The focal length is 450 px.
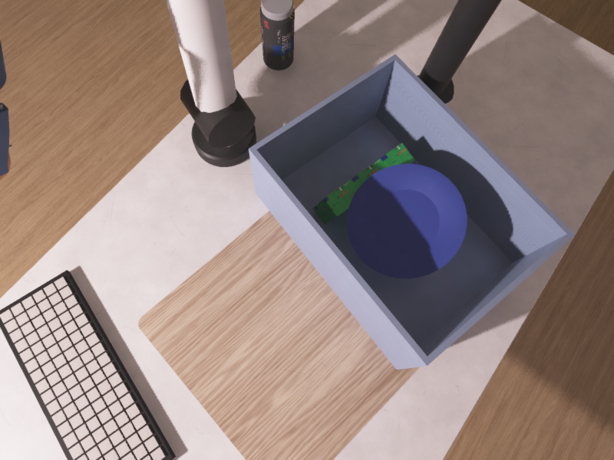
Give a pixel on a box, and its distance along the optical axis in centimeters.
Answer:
(351, 188), 74.3 centimeters

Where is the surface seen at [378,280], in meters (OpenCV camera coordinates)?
(0.127, 0.089, 0.791)

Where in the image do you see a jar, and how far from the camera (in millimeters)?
(278, 33), 825 millimeters

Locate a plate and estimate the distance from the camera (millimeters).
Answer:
[407, 221], 717 millimeters

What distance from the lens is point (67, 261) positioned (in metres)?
0.780

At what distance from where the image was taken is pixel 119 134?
6.154 feet

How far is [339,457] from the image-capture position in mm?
699

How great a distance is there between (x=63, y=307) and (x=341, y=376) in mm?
474

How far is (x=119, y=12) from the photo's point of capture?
208.2cm

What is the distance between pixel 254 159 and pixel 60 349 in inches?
17.21

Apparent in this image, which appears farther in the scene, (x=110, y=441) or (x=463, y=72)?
(x=463, y=72)

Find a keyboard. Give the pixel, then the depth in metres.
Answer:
(80,376), 0.704 metres

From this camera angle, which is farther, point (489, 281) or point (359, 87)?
point (489, 281)

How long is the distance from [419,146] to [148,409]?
0.650 m

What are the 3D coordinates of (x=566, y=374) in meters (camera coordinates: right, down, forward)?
(0.955, 0.532, 1.641)

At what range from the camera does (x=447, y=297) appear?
786 mm

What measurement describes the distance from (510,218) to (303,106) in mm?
446

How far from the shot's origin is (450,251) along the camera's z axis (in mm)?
680

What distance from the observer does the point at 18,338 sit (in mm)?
718

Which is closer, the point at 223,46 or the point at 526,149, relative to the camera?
the point at 223,46

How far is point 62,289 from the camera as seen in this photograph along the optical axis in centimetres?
74.7
